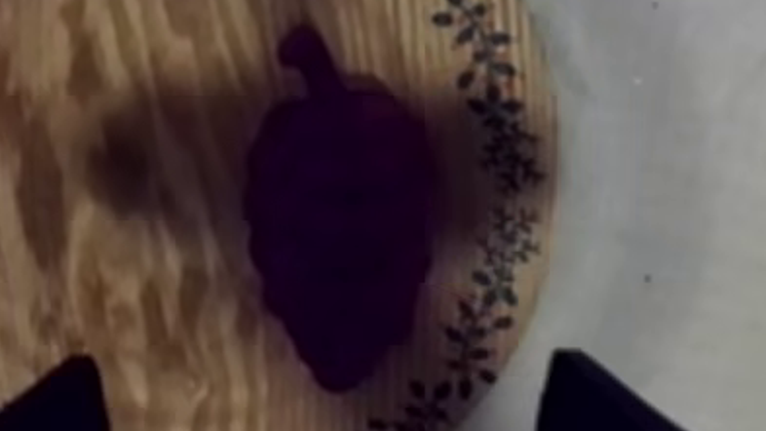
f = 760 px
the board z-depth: 29.0 centimetres
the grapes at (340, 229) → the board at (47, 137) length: 13.6 centimetres
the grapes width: 6.3 centimetres
